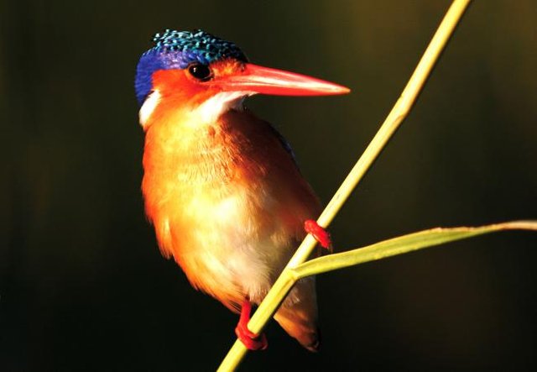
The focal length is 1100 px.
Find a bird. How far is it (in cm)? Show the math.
Location: (227, 175)
Endpoints: (182, 32), (265, 347)
Apparent size = √((265 - 182)² + (347 - 32)²) = 326 px
Actual size ≈ 8.5 cm
Distance = focal length · actual size / apparent size = 1100 · 8.5 / 326 = 28.7 cm
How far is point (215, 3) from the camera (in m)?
0.363
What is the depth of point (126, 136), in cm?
34.7
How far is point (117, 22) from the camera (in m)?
0.331
